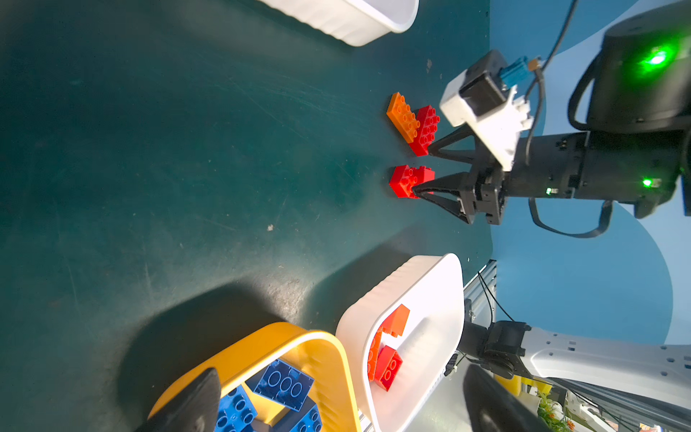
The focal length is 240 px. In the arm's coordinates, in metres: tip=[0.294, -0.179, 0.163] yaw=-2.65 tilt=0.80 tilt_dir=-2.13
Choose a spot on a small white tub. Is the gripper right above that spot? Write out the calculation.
Small white tub: at (356, 21)
Going straight down, the gripper lands at: (219, 285)
Gap right in the picture ≈ 0.115 m
Gap up in the picture ≈ 0.221 m
Picture right, in the arm's axes = (cos(yaw), sin(yaw)) = (cos(-2.65), sin(-2.65)) = (-0.882, -0.472)
Picture up, in the arm's axes = (-sin(yaw), cos(yaw)) = (0.472, -0.882)
Move = gap right × picture right + gap up × picture up = 0.115 × (-0.882, -0.472) + 0.221 × (0.472, -0.882) = (0.003, -0.249) m
New position = tip + move = (0.294, -0.179) + (0.003, -0.249) = (0.297, -0.428) m
Distance to move = √(0.003² + (-0.249)²) = 0.249 m
Lined up (within 0.02 m)? 0.249 ≥ 0.02, so no
